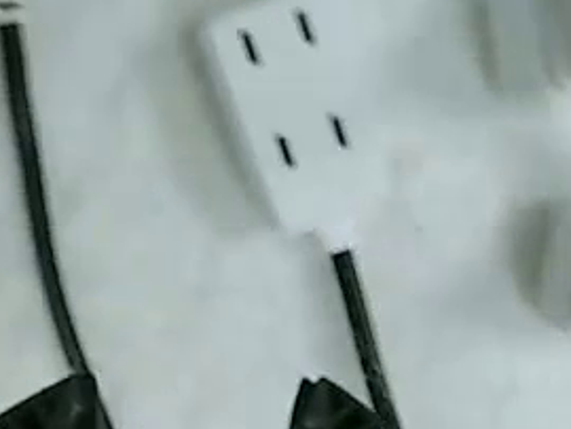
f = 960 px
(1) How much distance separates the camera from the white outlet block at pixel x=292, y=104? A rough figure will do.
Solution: It's roughly 21 cm from the lens.
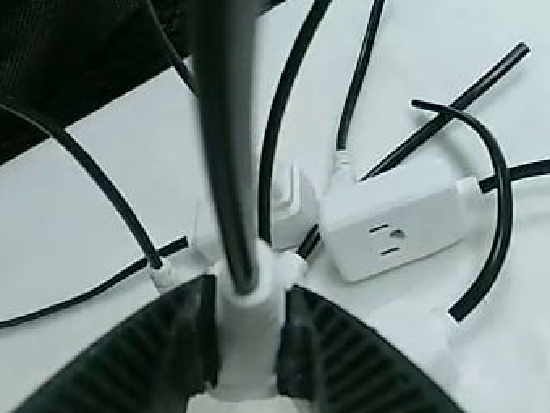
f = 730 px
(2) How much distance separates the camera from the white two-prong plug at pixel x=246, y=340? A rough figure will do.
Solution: It's roughly 12 cm from the lens.
